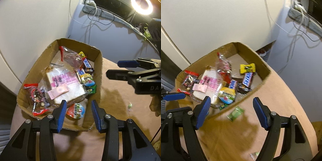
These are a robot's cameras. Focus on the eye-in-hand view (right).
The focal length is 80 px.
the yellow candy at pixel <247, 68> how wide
about 2.4 cm
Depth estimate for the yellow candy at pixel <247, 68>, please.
about 23.0 cm
